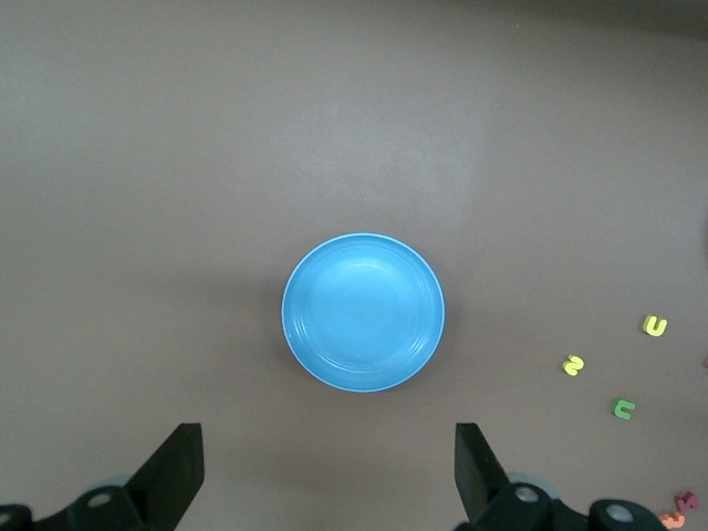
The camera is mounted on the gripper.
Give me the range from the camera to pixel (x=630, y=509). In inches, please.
3.7 inches

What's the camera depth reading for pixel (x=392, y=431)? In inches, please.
22.3 inches

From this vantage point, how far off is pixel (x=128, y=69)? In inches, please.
19.9 inches

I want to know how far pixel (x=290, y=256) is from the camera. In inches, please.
21.1 inches

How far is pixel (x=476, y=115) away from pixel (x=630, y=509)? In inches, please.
19.3 inches

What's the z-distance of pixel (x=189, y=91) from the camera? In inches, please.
20.0 inches

